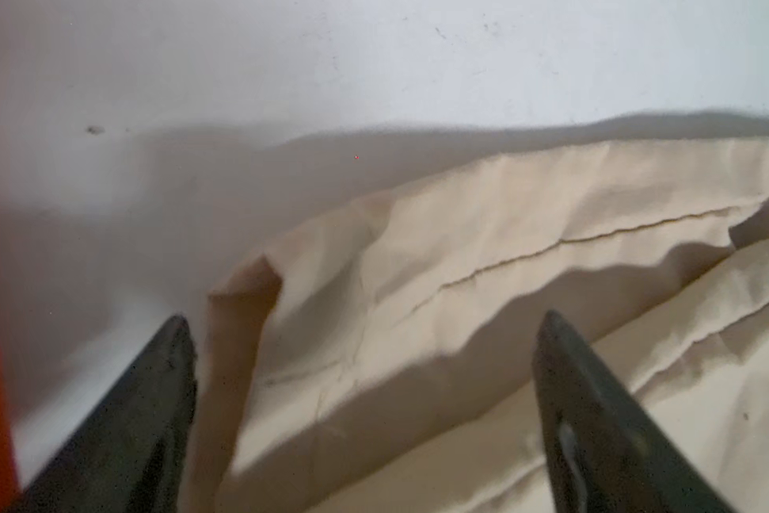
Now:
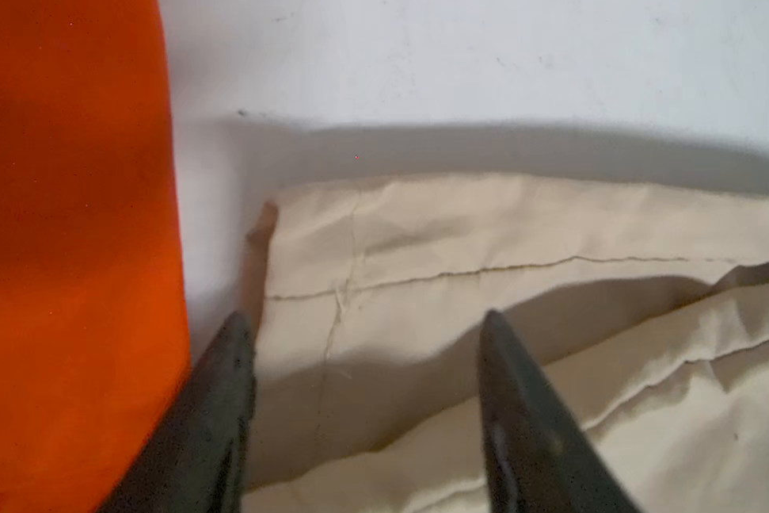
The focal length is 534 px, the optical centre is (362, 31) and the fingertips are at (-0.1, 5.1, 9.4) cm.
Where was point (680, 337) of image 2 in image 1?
[687, 313]
